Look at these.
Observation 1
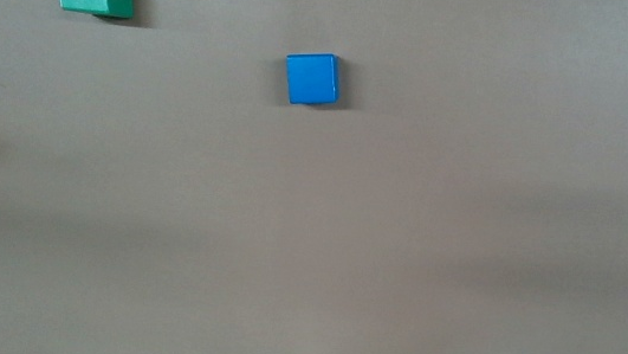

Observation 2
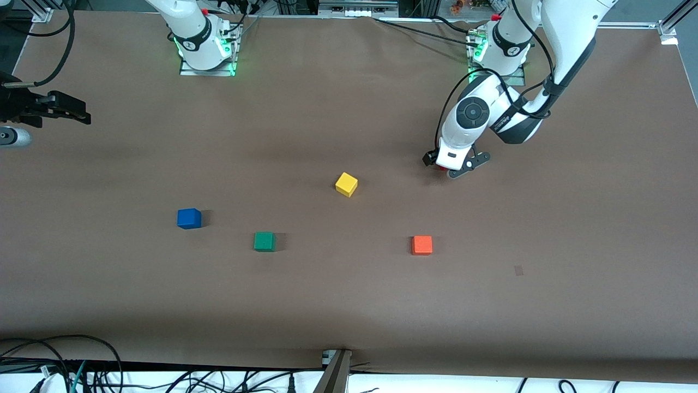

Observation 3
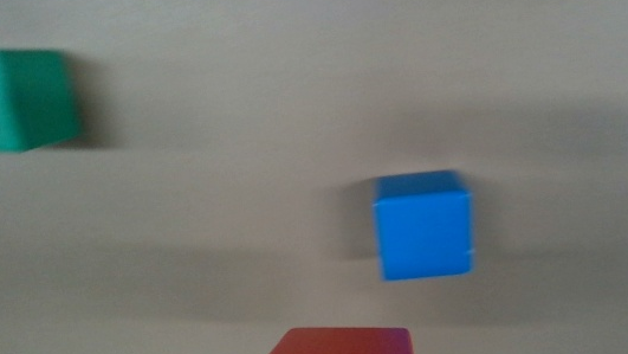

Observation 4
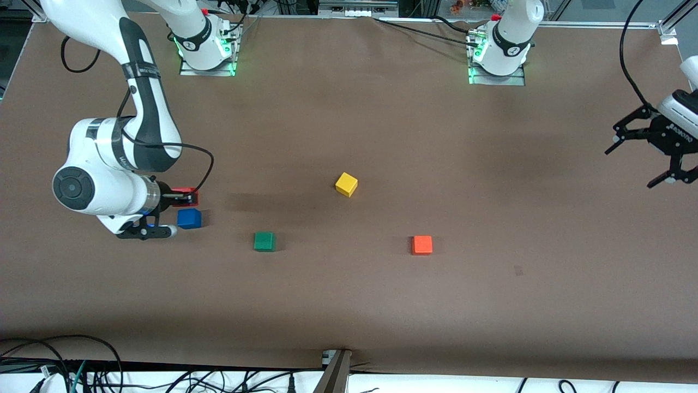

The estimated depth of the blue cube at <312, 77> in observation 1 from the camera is 48.5 centimeters.
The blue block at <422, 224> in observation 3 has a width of 5.1 centimeters.
